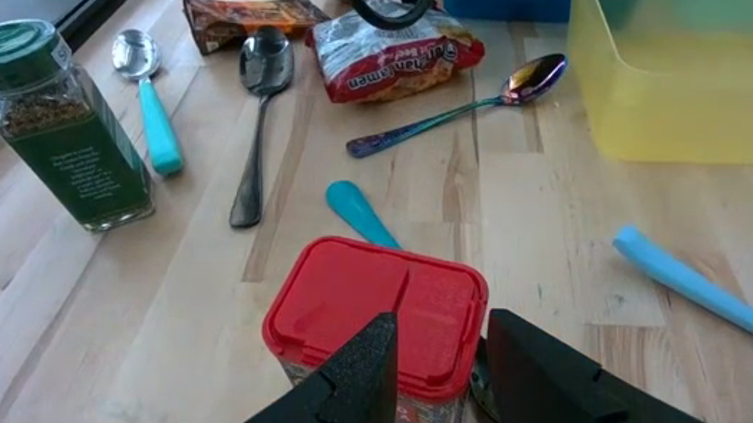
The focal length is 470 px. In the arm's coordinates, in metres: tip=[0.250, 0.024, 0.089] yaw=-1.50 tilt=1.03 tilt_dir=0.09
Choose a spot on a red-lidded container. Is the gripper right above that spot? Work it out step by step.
Red-lidded container: pixel (354, 280)
Where the gripper would land: (442, 377)
Gap right in the image ≈ -0.026 m
Gap up in the image ≈ 0.033 m
Image right, in the arm's axes = (cos(yaw), sin(yaw)) = (cos(-1.50), sin(-1.50)) = (0.071, -0.997)
Image up, in the arm's axes = (-sin(yaw), cos(yaw)) = (0.997, 0.071)
Move = gap right · image right + gap up · image up = -0.026 · (0.071, -0.997) + 0.033 · (0.997, 0.071) = (0.031, 0.028) m
Target = tip + move = (0.250, 0.024) + (0.031, 0.028) = (0.281, 0.052) m
Length of the move = √(0.031² + 0.028²) = 0.042 m
Lined up (within 0.02 m)? 0.042 ≥ 0.02, so no
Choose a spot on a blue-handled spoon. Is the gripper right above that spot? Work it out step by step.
Blue-handled spoon: pixel (538, 73)
Where the gripper would land: (442, 377)
Gap right in the image ≈ 0.086 m
Gap up in the image ≈ 0.257 m
Image right, in the arm's axes = (cos(yaw), sin(yaw)) = (cos(-1.50), sin(-1.50)) = (0.071, -0.997)
Image up, in the arm's axes = (-sin(yaw), cos(yaw)) = (0.997, 0.071)
Move = gap right · image right + gap up · image up = 0.086 · (0.071, -0.997) + 0.257 · (0.997, 0.071) = (0.262, -0.067) m
Target = tip + move = (0.250, 0.024) + (0.262, -0.067) = (0.512, -0.043) m
Length of the move = √(0.262² + (-0.067)²) = 0.270 m
Lined up (within 0.02 m)? 0.270 ≥ 0.02, so no
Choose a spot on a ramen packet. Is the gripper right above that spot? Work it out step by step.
Ramen packet: pixel (383, 65)
Where the gripper would land: (442, 377)
Gap right in the image ≈ -0.025 m
Gap up in the image ≈ 0.240 m
Image right, in the arm's axes = (cos(yaw), sin(yaw)) = (cos(-1.50), sin(-1.50)) = (0.071, -0.997)
Image up, in the arm's axes = (-sin(yaw), cos(yaw)) = (0.997, 0.071)
Move = gap right · image right + gap up · image up = -0.025 · (0.071, -0.997) + 0.240 · (0.997, 0.071) = (0.238, 0.042) m
Target = tip + move = (0.250, 0.024) + (0.238, 0.042) = (0.488, 0.066) m
Length of the move = √(0.238² + 0.042²) = 0.242 m
Lined up (within 0.02 m)? 0.242 ≥ 0.02, so no
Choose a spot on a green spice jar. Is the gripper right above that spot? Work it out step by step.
Green spice jar: pixel (50, 115)
Where the gripper would land: (442, 377)
Gap right in the image ≈ -0.180 m
Gap up in the image ≈ 0.136 m
Image right, in the arm's axes = (cos(yaw), sin(yaw)) = (cos(-1.50), sin(-1.50)) = (0.071, -0.997)
Image up, in the arm's axes = (-sin(yaw), cos(yaw)) = (0.997, 0.071)
Move = gap right · image right + gap up · image up = -0.180 · (0.071, -0.997) + 0.136 · (0.997, 0.071) = (0.123, 0.189) m
Target = tip + move = (0.250, 0.024) + (0.123, 0.189) = (0.373, 0.213) m
Length of the move = √(0.123² + 0.189²) = 0.225 m
Lined up (within 0.02 m)? 0.225 ≥ 0.02, so no
